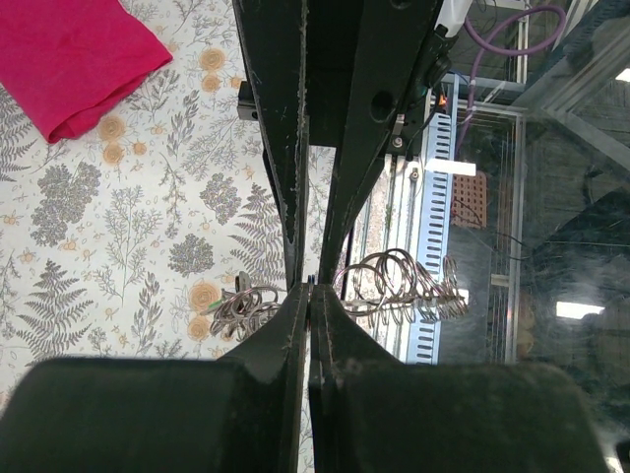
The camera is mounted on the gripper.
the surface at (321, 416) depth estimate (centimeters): 5
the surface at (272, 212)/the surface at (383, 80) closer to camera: surface at (383, 80)
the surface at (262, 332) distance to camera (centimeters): 9
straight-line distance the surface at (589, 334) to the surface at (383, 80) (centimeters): 54
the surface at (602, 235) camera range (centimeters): 53
